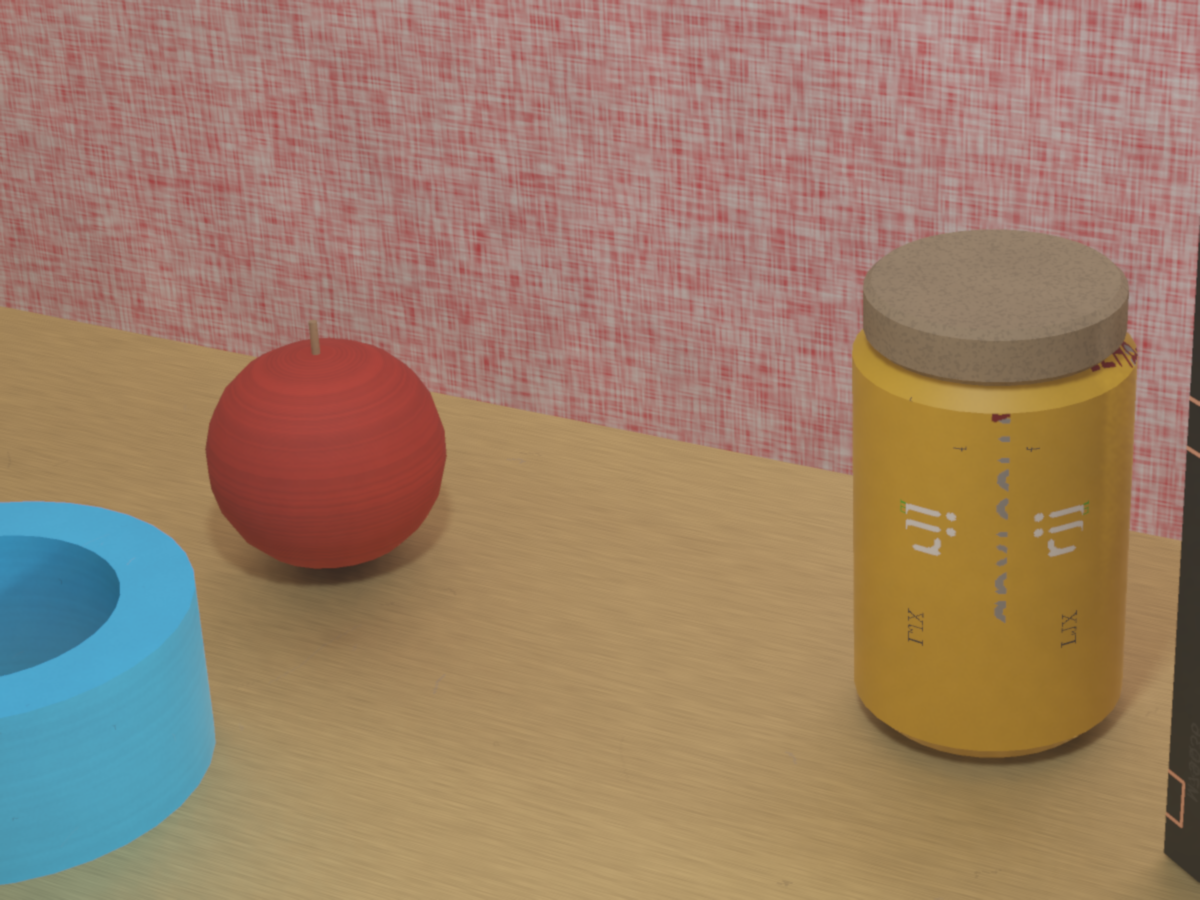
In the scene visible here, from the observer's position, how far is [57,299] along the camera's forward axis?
3.994ft

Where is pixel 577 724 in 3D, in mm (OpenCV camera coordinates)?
(-6, 74, 735)

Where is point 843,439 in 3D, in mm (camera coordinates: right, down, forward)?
(93, -4, 1048)

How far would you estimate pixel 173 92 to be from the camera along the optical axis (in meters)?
1.13

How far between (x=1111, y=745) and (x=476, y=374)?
18.10 inches

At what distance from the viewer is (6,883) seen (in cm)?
68.3

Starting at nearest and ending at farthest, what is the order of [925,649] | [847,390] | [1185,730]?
1. [1185,730]
2. [925,649]
3. [847,390]

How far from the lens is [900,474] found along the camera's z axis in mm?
679

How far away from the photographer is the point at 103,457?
2.918ft

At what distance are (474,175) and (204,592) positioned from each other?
1.037 feet

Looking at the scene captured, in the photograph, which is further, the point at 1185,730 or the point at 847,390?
the point at 847,390

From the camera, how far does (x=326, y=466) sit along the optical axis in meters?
0.78

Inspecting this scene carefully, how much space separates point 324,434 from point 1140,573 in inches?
9.40

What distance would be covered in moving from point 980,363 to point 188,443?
1.081 ft

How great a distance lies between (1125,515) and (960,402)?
0.209 feet

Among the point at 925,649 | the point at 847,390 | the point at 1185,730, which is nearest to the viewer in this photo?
the point at 1185,730

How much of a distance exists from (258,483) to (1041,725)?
23.4 centimetres

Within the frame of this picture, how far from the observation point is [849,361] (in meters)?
1.03

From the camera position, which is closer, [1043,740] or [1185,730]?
[1185,730]

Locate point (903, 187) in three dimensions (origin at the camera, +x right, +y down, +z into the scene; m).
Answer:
(0.110, -0.095, 0.988)

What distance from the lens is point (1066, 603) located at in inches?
27.04

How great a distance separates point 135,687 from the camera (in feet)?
2.24
